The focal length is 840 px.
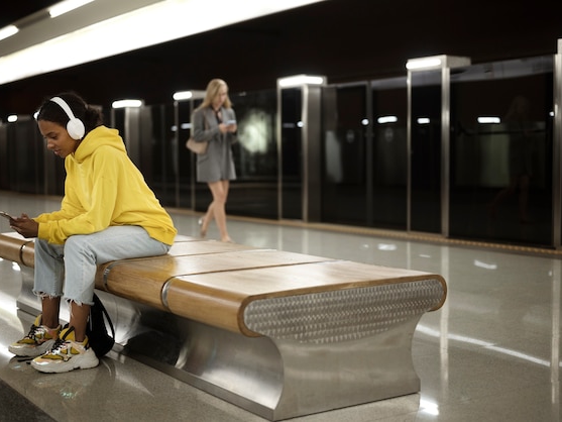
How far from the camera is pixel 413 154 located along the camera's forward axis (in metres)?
11.0

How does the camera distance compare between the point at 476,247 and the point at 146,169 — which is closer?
the point at 476,247

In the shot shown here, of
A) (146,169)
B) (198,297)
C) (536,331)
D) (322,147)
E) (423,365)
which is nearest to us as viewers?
(198,297)

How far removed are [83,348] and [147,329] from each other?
0.42 meters

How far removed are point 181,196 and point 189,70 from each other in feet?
8.66

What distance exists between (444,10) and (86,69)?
438 inches

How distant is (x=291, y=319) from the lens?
3476mm

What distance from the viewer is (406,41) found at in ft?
36.9

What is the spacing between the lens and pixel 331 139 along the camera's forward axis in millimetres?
13294

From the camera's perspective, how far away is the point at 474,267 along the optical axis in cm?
796

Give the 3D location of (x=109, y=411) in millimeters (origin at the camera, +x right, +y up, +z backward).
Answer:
(-744, -869, -3621)

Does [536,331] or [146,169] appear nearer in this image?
[536,331]

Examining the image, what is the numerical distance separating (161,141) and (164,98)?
1162 millimetres

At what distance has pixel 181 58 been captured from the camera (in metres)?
16.1

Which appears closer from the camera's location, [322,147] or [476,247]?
[476,247]

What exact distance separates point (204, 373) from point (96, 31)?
394 inches

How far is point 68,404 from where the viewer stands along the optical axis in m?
3.73

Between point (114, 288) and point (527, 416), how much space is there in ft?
6.93

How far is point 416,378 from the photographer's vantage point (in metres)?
3.93

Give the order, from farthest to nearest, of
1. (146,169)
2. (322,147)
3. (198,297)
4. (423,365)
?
(146,169)
(322,147)
(423,365)
(198,297)

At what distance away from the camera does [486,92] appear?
32.8ft

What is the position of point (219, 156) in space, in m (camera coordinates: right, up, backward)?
(-0.74, 0.65, -10.12)

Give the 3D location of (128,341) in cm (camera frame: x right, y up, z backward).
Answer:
(-87, -74, -475)
